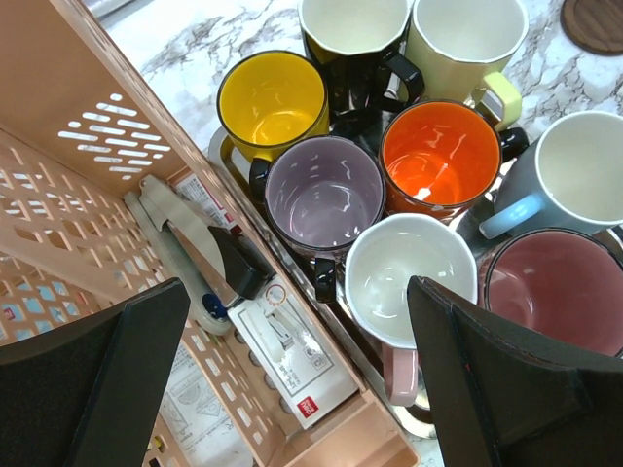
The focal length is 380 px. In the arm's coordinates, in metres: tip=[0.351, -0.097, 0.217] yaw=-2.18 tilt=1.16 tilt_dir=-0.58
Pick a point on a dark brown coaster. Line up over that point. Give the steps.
Dark brown coaster: at (591, 21)
Going straight down, the gripper lands at: (317, 315)
Offset right in the image ≈ 0.282 m
Offset up in the image ≈ 0.294 m
Image right, in the arm's axes = (cos(yaw), sin(yaw)) = (cos(-2.18), sin(-2.18)) = (-0.572, -0.820)
Image up, in the arm's axes = (-sin(yaw), cos(yaw)) = (0.820, -0.572)
Move = offset right × image right + offset up × image up = 0.282 × (-0.572, -0.820) + 0.294 × (0.820, -0.572) = (0.080, -0.399) m
Target = tip + move = (0.351, -0.097) + (0.080, -0.399) = (0.431, -0.496) m
Length of the move = √(0.080² + (-0.399)²) = 0.407 m
Lined up before moving (within 0.02 m)? 0.407 ≥ 0.02, so no
